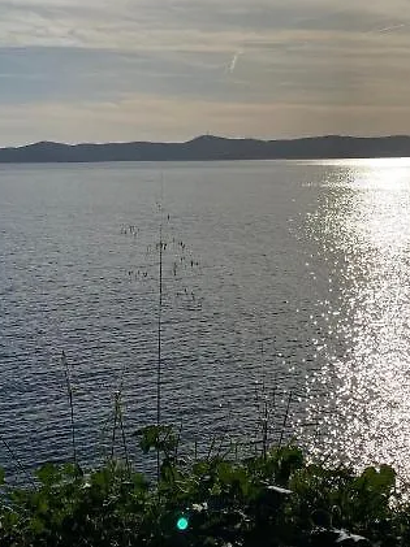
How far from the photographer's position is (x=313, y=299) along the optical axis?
52239 millimetres

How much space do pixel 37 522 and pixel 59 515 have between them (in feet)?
0.54

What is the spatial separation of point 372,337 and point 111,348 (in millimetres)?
14268

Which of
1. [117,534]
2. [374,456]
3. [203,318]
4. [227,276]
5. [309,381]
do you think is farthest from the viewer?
[227,276]

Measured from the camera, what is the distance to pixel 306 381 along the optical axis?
35.4m

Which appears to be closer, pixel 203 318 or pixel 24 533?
pixel 24 533

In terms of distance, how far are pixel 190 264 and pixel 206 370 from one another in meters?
30.6

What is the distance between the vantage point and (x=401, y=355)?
131 ft

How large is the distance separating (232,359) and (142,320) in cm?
996

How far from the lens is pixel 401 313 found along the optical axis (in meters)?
48.8

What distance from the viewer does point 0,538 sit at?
244 inches

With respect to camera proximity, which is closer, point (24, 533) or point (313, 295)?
point (24, 533)

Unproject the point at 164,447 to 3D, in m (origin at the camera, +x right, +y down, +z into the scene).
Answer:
(-0.32, 1.45, 6.83)

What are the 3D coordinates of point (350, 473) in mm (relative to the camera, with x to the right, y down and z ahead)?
(1149, 1562, 6267)

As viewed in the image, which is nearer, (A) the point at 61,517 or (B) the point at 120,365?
(A) the point at 61,517

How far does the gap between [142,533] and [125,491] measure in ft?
1.74

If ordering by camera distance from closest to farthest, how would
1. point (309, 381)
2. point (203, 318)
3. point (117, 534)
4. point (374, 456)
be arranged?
point (117, 534) → point (374, 456) → point (309, 381) → point (203, 318)

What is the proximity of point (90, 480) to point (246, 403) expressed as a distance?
24.6m

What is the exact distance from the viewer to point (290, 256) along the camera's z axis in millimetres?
71222

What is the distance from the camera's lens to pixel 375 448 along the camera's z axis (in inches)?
1138

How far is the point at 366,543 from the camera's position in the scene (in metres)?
5.60

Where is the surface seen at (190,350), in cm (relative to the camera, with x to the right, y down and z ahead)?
(-63, 371, 3917)

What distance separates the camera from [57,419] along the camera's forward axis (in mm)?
30384
